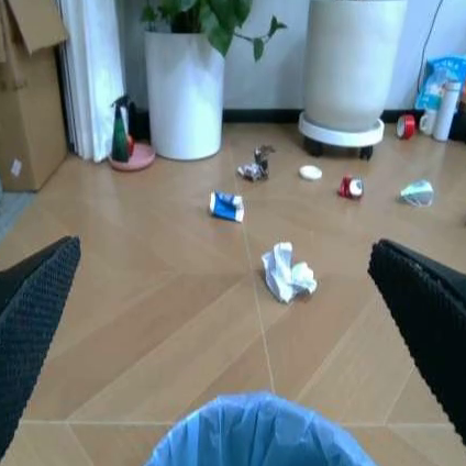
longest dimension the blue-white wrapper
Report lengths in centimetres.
11.6
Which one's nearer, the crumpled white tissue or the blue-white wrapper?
crumpled white tissue
